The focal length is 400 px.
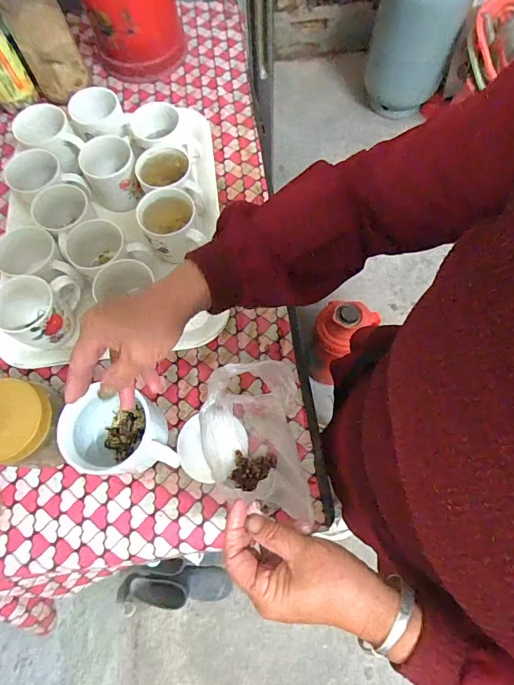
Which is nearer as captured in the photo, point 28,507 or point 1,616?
point 28,507

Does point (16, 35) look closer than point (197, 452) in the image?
No

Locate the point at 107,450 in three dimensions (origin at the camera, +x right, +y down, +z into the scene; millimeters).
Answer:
(-182, 131, 486)

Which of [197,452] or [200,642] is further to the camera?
[200,642]

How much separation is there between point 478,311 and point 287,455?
9.79 inches

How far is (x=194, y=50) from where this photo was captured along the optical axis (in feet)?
2.400

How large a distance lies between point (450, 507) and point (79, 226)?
20.33 inches

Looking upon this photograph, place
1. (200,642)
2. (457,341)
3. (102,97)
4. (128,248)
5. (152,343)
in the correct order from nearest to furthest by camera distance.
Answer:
1. (457,341)
2. (152,343)
3. (128,248)
4. (102,97)
5. (200,642)

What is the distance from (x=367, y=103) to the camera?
1.632 meters

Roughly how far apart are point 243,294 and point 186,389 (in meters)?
0.195

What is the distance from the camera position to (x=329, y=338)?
3.416 ft

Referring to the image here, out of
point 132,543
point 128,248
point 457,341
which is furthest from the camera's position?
point 128,248

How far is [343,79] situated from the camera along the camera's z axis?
161.9 centimetres

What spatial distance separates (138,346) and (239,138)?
1.591 ft

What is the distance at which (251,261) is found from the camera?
360 mm

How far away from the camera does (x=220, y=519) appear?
1.528 feet

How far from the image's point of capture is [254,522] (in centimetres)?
31.9

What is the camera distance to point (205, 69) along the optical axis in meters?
0.717

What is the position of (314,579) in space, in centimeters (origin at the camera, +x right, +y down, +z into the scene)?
(4.0, 16.7, 28.1)

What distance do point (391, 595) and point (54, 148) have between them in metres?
0.677

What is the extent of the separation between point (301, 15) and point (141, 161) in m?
1.620

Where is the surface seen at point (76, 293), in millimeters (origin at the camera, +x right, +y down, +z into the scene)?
(-243, -66, 536)

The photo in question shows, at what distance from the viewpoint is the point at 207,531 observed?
460 millimetres
